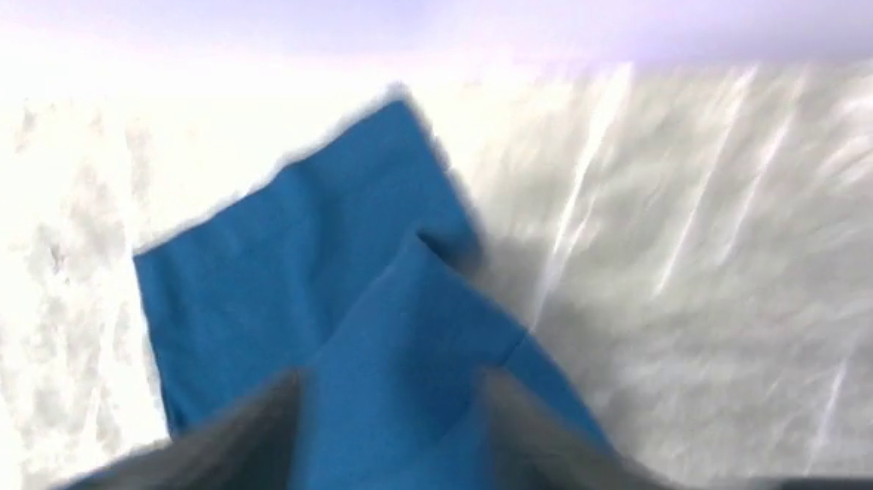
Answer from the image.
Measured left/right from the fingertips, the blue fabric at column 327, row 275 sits 3.4 centimetres left.
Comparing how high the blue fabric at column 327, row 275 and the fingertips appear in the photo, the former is higher.
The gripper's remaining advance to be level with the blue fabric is 9.8 centimetres.
